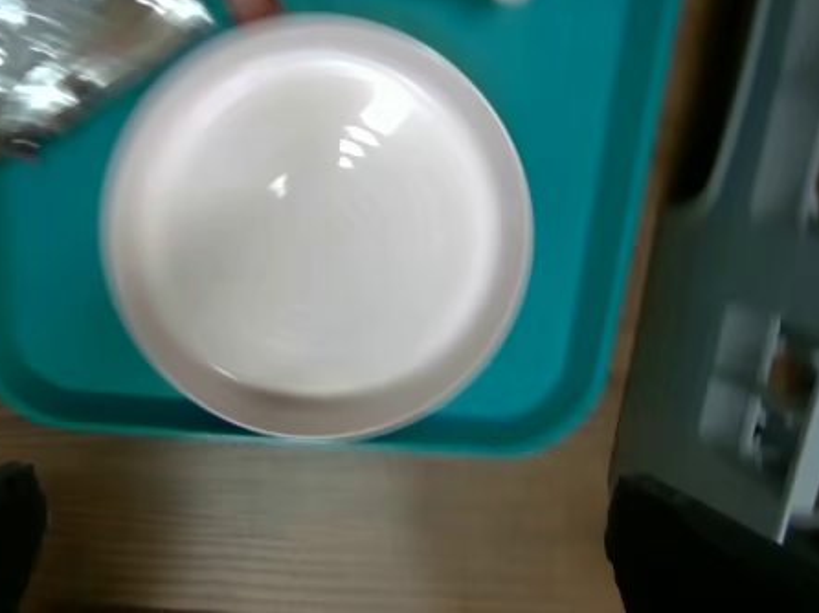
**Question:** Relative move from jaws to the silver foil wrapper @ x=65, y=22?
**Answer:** Move 4.1 inches to the left, 2.4 inches up and 7.4 inches forward.

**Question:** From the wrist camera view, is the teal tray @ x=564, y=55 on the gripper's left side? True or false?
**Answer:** False

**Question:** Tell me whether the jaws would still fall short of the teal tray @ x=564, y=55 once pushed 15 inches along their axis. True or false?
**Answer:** False

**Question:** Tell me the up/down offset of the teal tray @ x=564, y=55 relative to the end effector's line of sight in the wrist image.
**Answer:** 1.8 inches up in the wrist view.

